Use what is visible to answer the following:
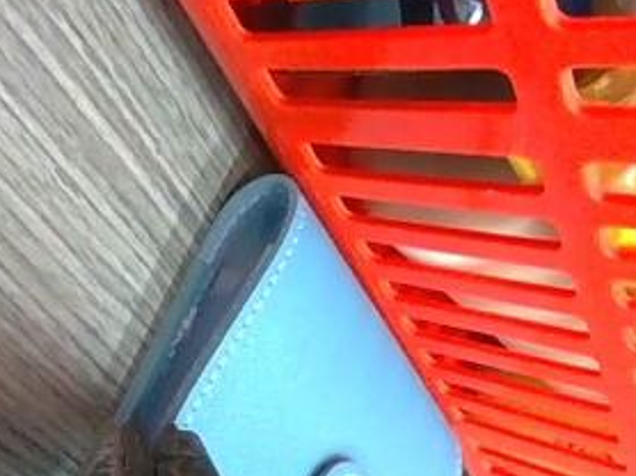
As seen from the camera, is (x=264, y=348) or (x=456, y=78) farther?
(x=264, y=348)

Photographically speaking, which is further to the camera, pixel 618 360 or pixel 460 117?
pixel 618 360

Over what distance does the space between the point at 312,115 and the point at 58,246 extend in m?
0.047

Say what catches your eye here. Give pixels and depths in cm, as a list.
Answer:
- card holder (319, 394): 18.2 cm
- red basket (623, 257): 14.8 cm

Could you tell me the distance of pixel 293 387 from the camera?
0.174 m

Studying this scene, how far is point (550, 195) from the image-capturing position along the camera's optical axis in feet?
0.464

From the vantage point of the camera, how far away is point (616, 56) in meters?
0.113

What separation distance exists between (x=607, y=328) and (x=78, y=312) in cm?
9.3

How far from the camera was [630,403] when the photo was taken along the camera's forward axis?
0.611 ft

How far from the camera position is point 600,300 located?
16.0cm

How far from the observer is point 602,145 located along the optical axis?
0.418 feet

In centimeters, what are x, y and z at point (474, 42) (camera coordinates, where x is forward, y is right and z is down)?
(12.2, 1.9, -2.4)

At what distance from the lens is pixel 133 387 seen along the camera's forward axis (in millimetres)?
154

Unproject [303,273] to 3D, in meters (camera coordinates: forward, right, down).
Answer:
(0.173, -0.003, 0.007)

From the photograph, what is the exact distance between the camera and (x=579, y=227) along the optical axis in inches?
5.73

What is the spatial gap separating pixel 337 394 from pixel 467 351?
32mm

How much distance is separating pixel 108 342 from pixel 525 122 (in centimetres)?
7.5

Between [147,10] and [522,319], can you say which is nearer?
[147,10]
